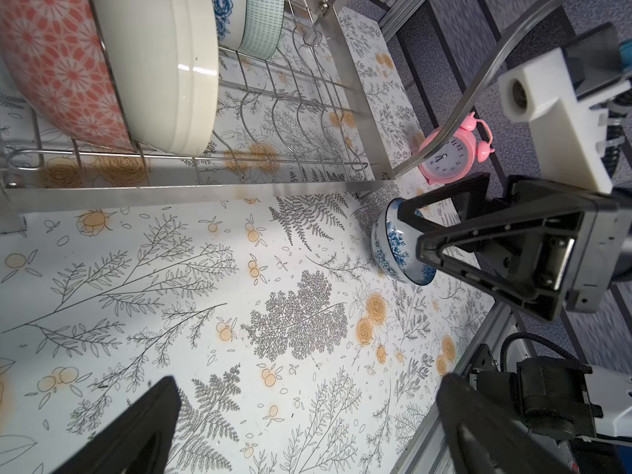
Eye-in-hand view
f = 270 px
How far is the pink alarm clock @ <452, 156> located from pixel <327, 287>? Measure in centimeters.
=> ~40.2 cm
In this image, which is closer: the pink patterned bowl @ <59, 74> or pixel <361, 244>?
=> The nearer one is the pink patterned bowl @ <59, 74>.
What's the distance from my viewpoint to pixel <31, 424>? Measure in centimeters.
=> The camera is 15.1 cm from pixel <31, 424>.
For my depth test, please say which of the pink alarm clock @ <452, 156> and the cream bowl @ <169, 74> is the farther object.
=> The pink alarm clock, I'd say.
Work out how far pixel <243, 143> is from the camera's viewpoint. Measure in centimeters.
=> About 30.8 cm.
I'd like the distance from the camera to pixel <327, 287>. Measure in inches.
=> 12.9 in.
